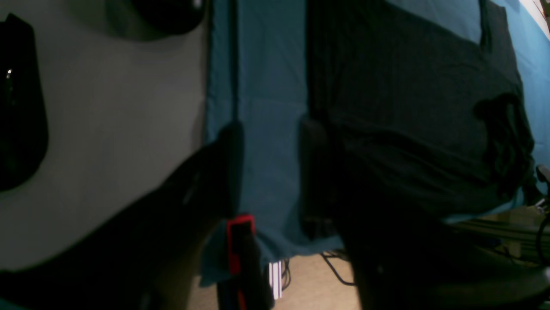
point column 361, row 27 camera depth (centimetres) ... 33.1
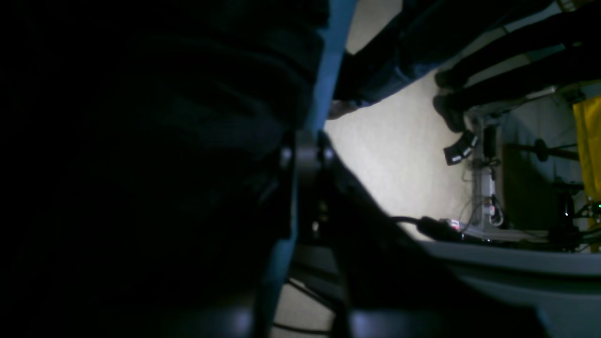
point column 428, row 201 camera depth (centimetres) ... 152.2
